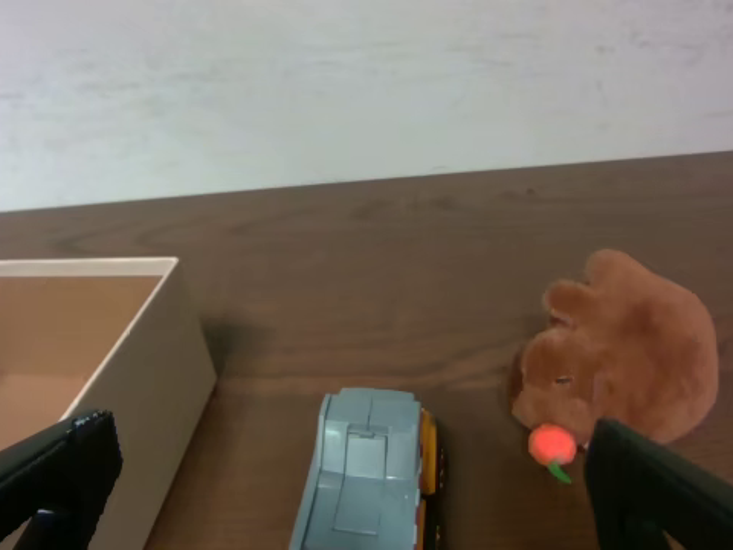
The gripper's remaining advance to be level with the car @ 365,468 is 81 mm.
